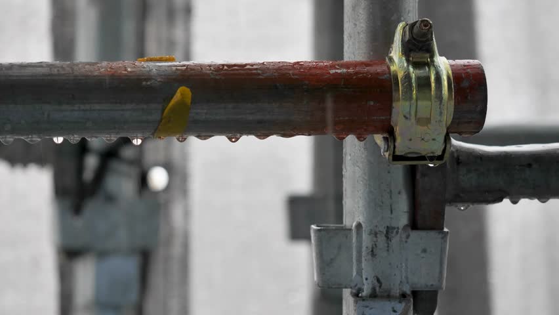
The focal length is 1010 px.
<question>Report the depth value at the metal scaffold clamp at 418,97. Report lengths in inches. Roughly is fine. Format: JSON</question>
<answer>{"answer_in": 25}</answer>
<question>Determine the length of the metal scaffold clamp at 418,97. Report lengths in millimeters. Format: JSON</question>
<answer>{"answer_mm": 92}</answer>
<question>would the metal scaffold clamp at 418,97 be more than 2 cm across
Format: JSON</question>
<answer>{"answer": true}</answer>
